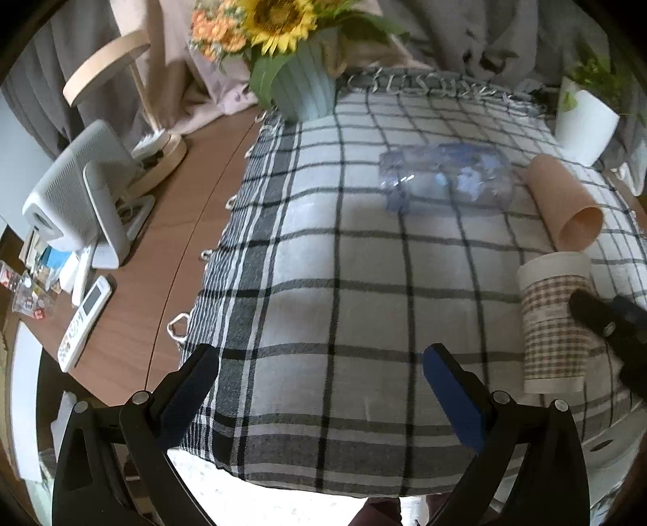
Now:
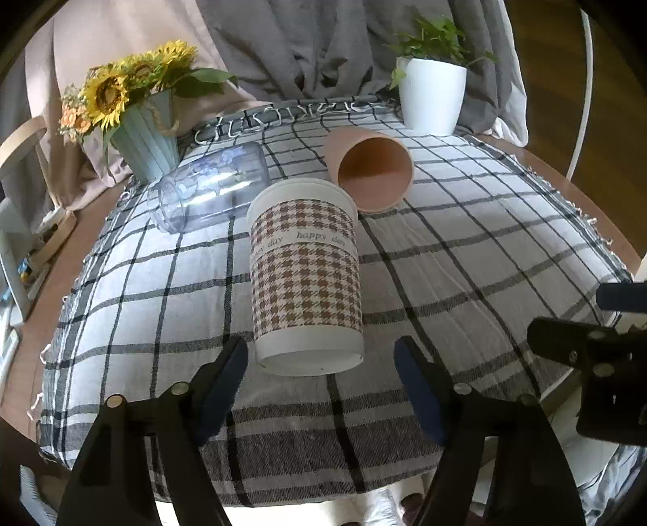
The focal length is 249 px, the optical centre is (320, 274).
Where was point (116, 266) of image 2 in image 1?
[305, 231]
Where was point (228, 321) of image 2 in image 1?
[484, 339]
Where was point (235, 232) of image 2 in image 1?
[468, 235]
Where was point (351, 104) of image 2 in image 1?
[508, 96]
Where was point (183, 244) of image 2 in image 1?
[408, 230]
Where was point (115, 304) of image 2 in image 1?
[326, 289]
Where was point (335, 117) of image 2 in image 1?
[495, 106]
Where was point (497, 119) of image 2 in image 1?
[624, 164]
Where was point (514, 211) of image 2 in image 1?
[631, 279]
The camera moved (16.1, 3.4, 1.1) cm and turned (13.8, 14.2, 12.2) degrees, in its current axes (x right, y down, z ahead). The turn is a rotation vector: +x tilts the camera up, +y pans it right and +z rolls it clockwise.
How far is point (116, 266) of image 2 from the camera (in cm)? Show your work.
Match in image 1: (305, 231)
Lens distortion: too large to triangulate
Depth ≈ 21.5 cm
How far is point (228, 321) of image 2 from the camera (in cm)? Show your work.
Match in image 1: (484, 339)
Lens distortion: too large to triangulate
Depth ≈ 16.0 cm
